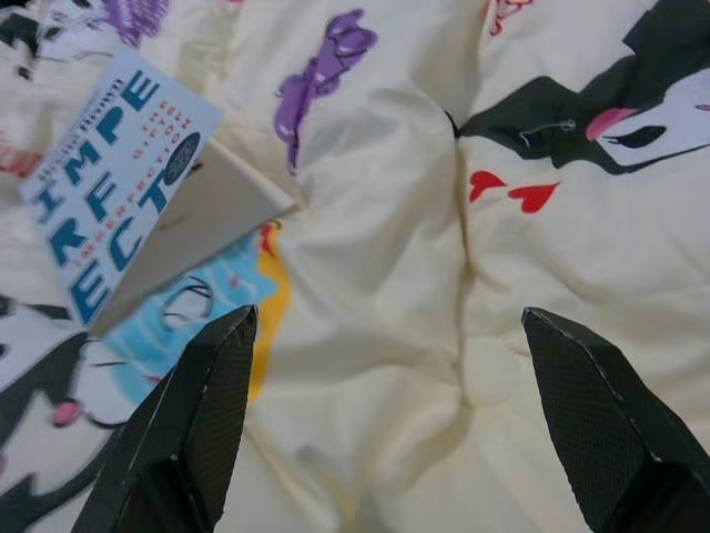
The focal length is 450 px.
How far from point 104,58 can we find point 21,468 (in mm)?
390

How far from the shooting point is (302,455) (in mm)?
168

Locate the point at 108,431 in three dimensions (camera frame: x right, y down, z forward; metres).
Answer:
(-0.097, 0.066, 0.178)

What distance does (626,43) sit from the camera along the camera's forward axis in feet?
1.045

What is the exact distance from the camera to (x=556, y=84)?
304 millimetres

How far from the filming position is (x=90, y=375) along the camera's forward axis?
19.9 centimetres

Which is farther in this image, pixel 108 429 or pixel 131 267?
pixel 131 267

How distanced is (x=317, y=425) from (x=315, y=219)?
0.383 feet

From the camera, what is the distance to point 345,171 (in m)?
0.265

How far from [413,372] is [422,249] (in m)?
0.076

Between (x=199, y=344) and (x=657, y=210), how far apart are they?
22.2 centimetres

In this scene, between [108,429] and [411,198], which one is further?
[411,198]

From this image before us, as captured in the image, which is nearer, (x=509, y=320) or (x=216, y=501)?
(x=216, y=501)

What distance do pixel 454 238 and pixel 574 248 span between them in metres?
0.062

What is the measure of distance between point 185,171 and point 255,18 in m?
0.288

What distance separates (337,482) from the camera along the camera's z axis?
6.40 inches

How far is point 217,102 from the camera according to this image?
0.396 meters

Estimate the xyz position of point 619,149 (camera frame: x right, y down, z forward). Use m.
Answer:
(0.146, -0.063, 0.252)

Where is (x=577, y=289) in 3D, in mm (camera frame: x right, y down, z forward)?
(104, 12, 215)

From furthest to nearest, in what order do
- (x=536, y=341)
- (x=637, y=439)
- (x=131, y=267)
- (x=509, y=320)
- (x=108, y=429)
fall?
1. (x=131, y=267)
2. (x=509, y=320)
3. (x=108, y=429)
4. (x=536, y=341)
5. (x=637, y=439)

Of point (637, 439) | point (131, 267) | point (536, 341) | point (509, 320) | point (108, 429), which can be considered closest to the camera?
point (637, 439)

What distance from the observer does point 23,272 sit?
299mm

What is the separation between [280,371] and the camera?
19.5cm
